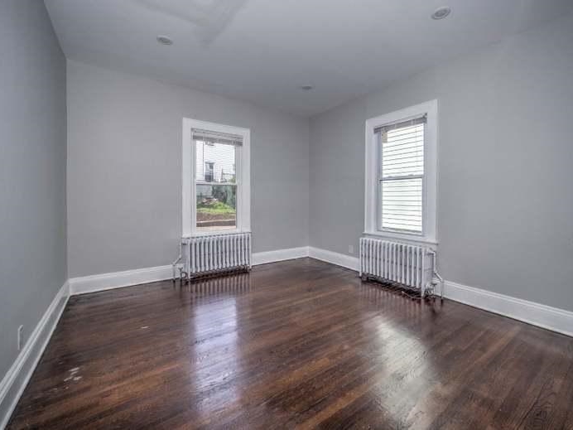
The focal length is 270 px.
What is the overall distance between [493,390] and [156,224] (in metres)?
4.06

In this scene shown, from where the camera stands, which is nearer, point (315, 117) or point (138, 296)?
point (138, 296)

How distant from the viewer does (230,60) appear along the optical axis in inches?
132

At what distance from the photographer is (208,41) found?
117 inches

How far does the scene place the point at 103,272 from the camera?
3634 mm

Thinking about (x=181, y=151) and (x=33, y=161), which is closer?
(x=33, y=161)

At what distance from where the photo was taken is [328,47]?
308cm

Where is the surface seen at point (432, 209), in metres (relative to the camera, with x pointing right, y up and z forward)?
(1.88, 0.07, 3.53)

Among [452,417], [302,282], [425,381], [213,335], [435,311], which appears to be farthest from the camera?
[302,282]

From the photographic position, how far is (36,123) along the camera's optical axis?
2176 millimetres

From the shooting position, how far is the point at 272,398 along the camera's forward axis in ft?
5.45

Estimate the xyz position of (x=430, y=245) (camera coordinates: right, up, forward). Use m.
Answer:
(1.87, -0.40, 3.55)

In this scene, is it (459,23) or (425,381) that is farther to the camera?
(459,23)

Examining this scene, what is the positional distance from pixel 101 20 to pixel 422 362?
13.5ft

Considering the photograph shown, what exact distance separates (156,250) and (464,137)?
14.2ft

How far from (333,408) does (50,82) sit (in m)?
3.60

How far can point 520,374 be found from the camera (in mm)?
1903

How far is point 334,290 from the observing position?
3.66 metres

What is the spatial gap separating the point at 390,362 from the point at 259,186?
3636mm

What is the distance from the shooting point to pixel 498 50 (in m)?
2.91

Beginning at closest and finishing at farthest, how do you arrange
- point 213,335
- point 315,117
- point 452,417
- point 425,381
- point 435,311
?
point 452,417 → point 425,381 → point 213,335 → point 435,311 → point 315,117

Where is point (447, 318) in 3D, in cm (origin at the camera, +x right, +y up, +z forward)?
(164, -105, 279)

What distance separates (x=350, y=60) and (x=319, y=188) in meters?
2.49
